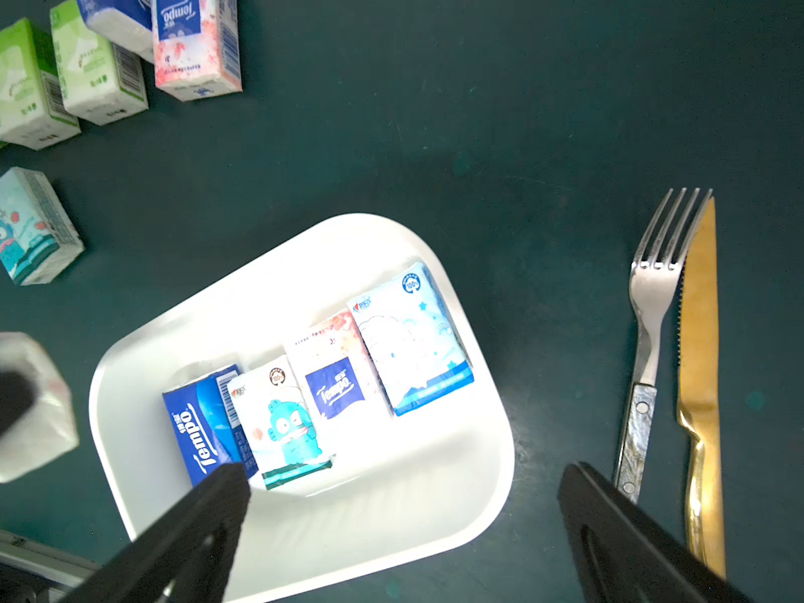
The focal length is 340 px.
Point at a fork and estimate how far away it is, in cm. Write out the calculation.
Pixel: (655, 269)
Opposite edges: (620, 439), (681, 189)
Apparent size = √((681 − 620)² + (439 − 189)²) = 257 px
Physical size ≈ 13.9 cm
Distance = focal length × physical size ÷ apparent size = 340 × 13.9 ÷ 257 = 18.4 cm
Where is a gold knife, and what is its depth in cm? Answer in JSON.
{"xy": [699, 417], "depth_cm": 19.6}
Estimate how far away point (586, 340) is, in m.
0.211
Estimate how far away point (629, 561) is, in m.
0.070
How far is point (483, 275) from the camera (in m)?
0.223
